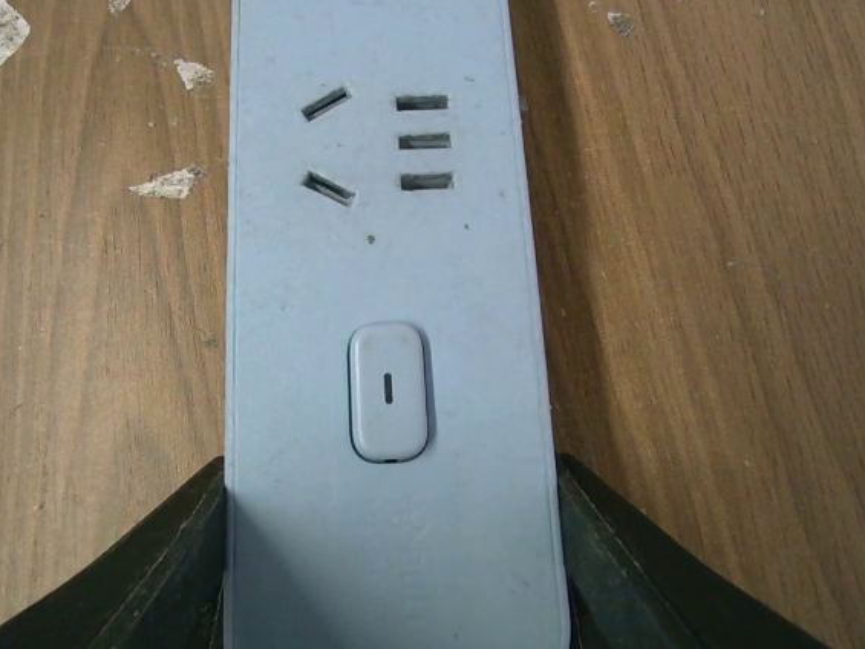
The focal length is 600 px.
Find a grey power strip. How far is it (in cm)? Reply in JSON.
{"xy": [394, 510], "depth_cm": 7.7}
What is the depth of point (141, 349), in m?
0.11
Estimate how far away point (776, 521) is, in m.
0.10
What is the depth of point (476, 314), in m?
0.08
